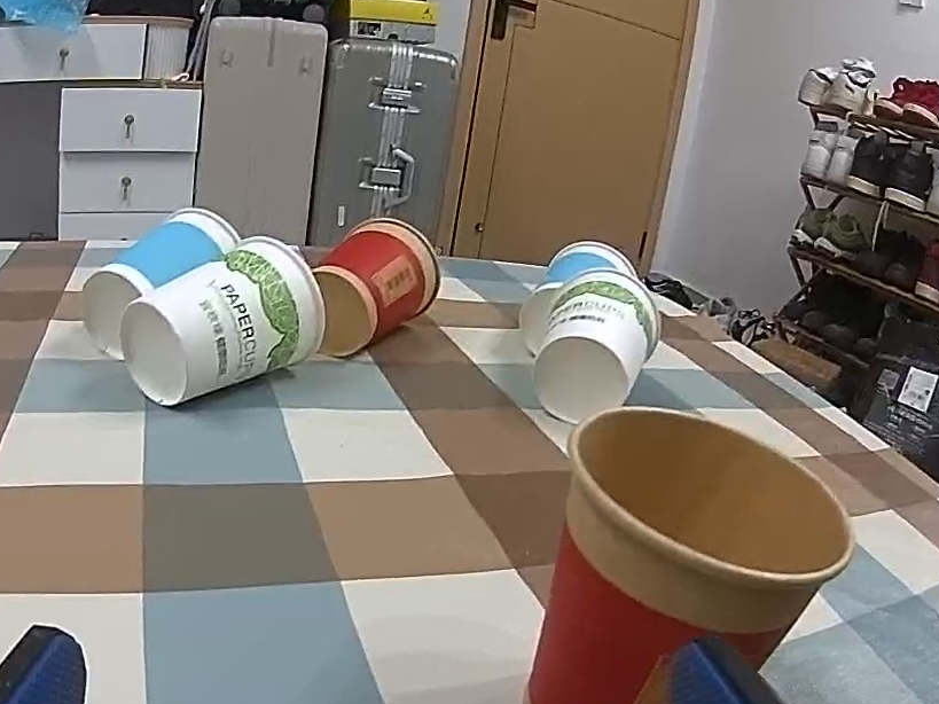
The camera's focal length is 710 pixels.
Where would you grab the red paper cup at pixel (678,499), its left or right side, to pull it in toward the middle of the image?
Answer:
left
Turning the image 90 degrees clockwise, in which half would the green-print white cup at pixel (237,318) land, top or bottom?
Answer:
top
Zoomed in at the top of this image and scrolling down, which of the green-print white cup at pixel (237,318) or the red paper cup at pixel (678,499) comes into view first?
Answer:
the green-print white cup
Would the red paper cup at pixel (678,499) sit on the right once the photo is rotated through 180 degrees?
Answer:
no
